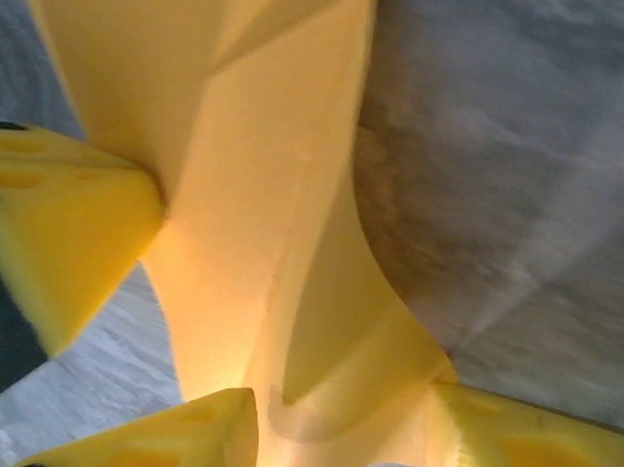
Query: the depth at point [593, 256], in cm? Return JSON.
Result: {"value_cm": 6.5}
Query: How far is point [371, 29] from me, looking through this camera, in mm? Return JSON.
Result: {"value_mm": 73}
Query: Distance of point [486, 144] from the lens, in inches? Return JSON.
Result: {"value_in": 2.7}
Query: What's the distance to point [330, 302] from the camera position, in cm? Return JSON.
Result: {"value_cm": 9.5}
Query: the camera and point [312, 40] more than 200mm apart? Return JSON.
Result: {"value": false}
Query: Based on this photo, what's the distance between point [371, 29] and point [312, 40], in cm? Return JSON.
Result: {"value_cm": 1.1}
